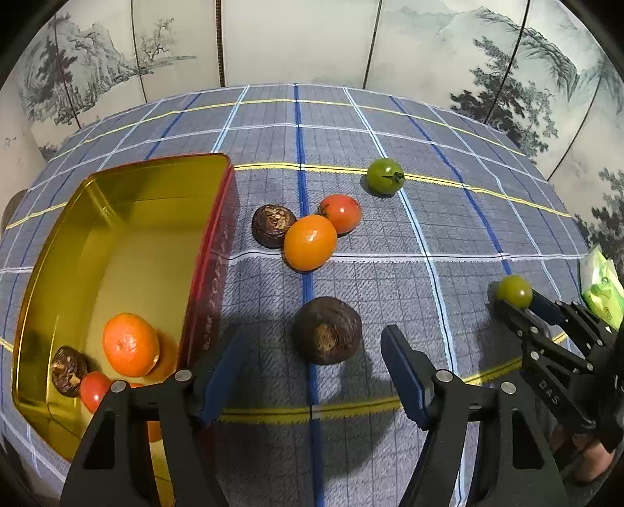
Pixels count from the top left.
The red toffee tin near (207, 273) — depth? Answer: 123 millimeters
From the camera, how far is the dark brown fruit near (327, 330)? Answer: 125 millimeters
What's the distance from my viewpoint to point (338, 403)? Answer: 127 millimeters
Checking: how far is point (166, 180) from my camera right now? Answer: 182 millimeters
